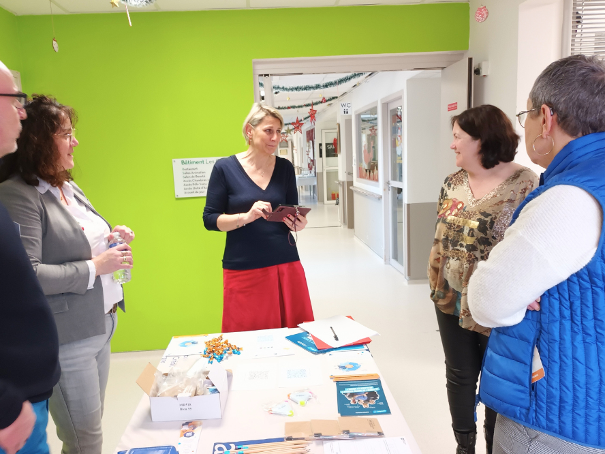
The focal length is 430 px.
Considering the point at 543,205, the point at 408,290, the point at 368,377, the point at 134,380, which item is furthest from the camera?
the point at 408,290

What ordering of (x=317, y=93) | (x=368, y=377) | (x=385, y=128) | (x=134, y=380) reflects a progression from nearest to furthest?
(x=368, y=377) < (x=134, y=380) < (x=385, y=128) < (x=317, y=93)

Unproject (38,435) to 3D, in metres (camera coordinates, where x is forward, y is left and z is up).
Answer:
(1.15, 0.71, -0.56)

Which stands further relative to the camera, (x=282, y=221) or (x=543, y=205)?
(x=282, y=221)

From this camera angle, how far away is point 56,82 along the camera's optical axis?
331 cm

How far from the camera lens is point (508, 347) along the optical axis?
1102 mm

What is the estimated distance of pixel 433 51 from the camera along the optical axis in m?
3.53

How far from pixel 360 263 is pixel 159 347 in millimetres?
3335

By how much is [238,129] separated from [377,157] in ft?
11.3

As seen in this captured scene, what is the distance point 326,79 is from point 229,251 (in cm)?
496

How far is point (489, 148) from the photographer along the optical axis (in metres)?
1.85

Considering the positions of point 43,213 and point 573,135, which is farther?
point 43,213

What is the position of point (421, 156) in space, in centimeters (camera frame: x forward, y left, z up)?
(510, -140, 83)

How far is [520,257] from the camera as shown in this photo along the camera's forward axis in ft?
3.22

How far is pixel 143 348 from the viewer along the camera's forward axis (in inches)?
143

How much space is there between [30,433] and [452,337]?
1.64 m

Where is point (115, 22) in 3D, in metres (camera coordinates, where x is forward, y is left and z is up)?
(3.28, 1.44, 1.57)

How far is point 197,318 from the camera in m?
3.65

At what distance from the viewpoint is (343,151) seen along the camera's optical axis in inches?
348

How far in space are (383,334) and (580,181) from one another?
9.78ft

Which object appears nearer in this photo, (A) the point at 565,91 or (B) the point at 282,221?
(A) the point at 565,91

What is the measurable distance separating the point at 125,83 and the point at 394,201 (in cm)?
374

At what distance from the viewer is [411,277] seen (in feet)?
17.0
